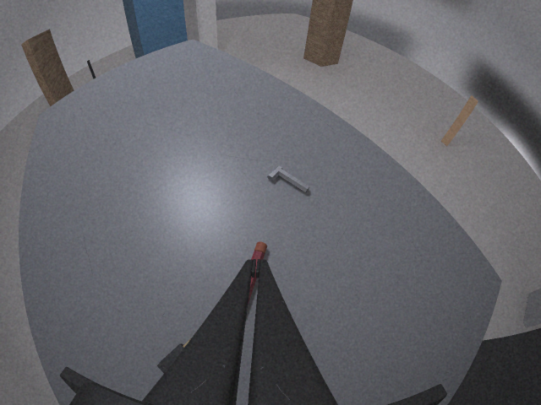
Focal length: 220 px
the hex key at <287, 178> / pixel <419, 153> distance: 166.6 centimetres
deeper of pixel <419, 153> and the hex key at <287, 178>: pixel <419, 153>
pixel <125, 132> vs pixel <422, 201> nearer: pixel <422, 201>
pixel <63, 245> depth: 18.4 centimetres
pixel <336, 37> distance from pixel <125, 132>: 243.4 centimetres
